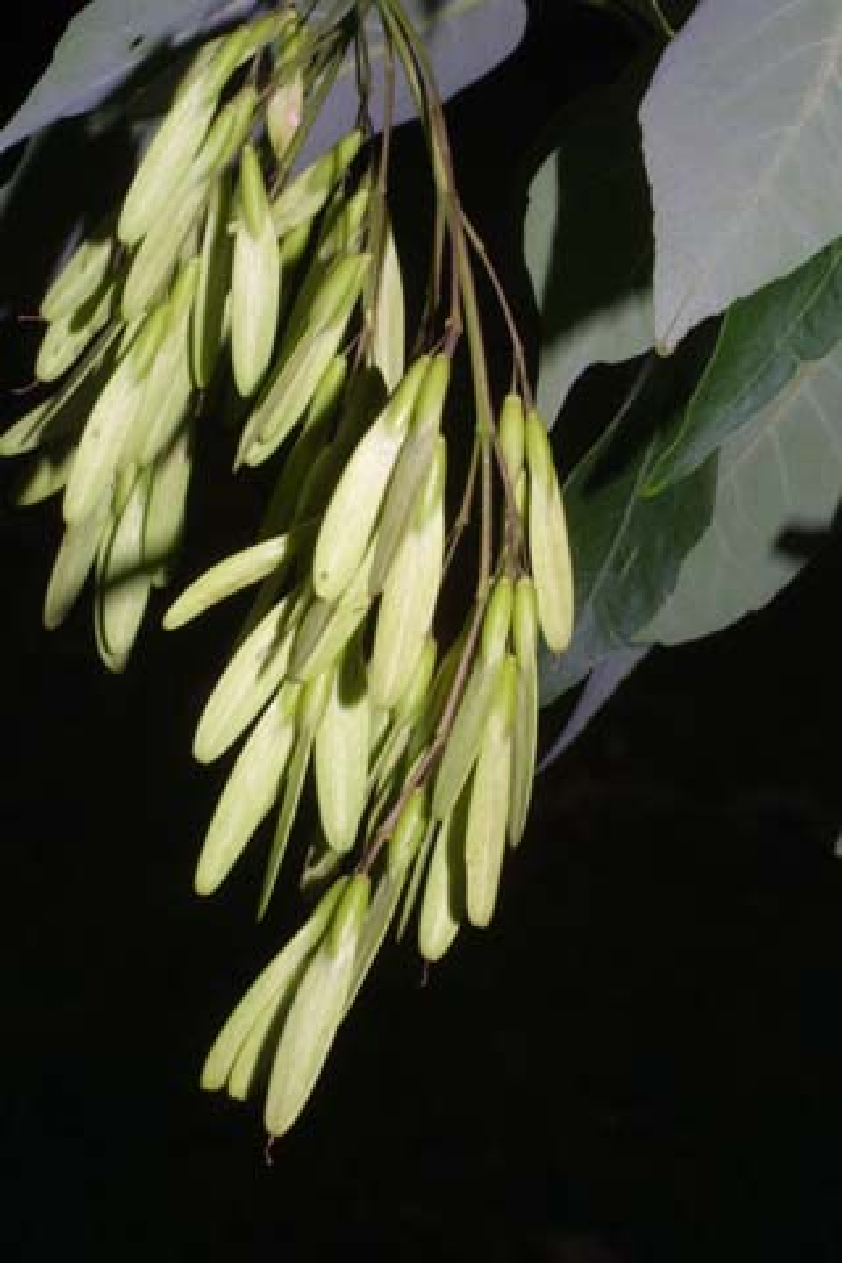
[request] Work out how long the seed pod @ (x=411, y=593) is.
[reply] 35 mm
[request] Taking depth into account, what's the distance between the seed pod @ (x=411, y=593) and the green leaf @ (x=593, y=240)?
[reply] 67 mm
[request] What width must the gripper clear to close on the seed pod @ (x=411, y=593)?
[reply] 7 mm
